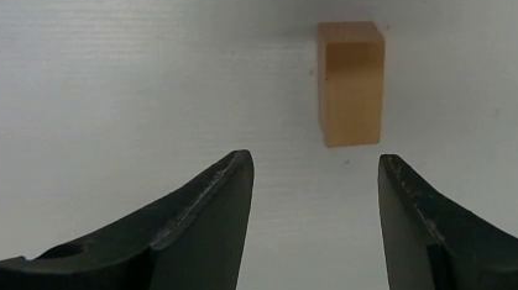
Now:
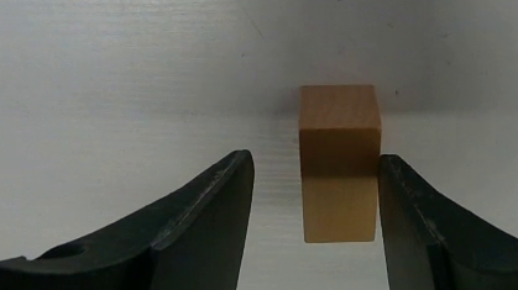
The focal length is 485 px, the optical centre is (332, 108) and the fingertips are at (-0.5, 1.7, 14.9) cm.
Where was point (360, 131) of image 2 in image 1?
[368, 43]
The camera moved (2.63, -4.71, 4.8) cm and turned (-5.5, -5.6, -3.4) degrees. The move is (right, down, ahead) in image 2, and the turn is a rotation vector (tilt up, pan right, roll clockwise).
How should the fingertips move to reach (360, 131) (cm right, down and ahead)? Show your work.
In image 1: (368, 43)
Lens distortion: small
Without the rotation = (368, 43) rotated by (5.5, 5.6, 3.4) degrees = (423, -3)
Disparity in y = -3 - 131 = -134 px
Pixels from centre = -3 - 108 = -111 px
Depth = (focal length × move down - pixels from centre × move ahead) / disparity = (485 × (-4.71) - (-111) × 4.8) / (-134) = (-2284.35 - (-532.8)) / (-134) = -1751.55 / (-134) = 13.1 cm
Right of the camera = (x - centre x) × depth / focal length = (360 - 332) × 13.1 / 485 = 0.8 cm
Down from the camera = (y - centre y) × depth / focal length = (131 - 108) × 13.1 / 485 = 0.6 cm
From the fingertips = (right, down, depth) - fingertips = (0.8, 0.6, 13.1) - (-0.5, 1.7, 14.9) = (1.3, -1.1, -1.8) cm
Between the fingers? no
